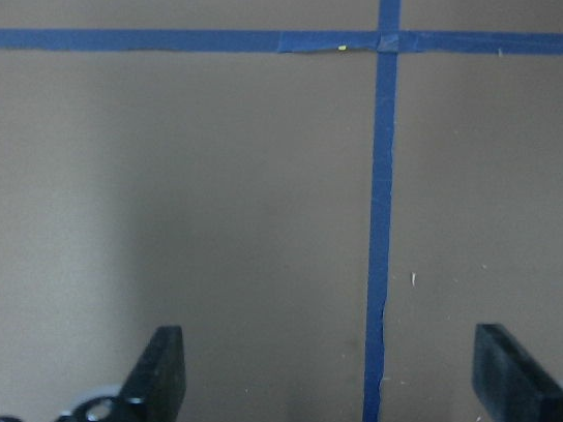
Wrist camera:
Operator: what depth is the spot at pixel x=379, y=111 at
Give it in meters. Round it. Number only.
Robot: 0.23
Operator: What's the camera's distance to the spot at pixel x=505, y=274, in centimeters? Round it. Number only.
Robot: 24
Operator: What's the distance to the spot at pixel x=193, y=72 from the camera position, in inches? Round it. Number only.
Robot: 9
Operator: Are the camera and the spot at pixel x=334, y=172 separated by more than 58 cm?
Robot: nope
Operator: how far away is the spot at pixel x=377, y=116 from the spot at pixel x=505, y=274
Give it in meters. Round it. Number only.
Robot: 0.10
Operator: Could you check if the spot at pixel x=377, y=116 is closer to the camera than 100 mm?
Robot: nope
